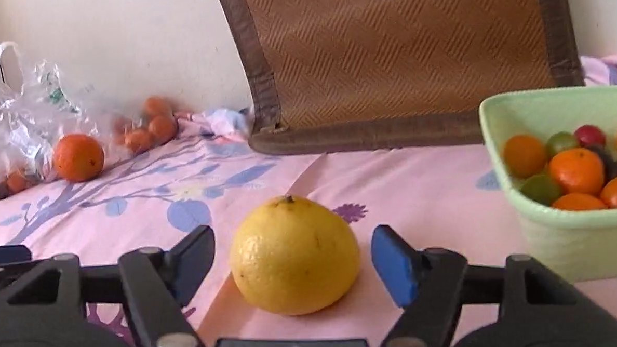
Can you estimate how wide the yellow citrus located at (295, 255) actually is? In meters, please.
0.064

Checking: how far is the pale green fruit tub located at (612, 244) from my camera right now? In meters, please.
0.123

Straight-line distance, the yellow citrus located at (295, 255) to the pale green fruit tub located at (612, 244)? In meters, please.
0.146

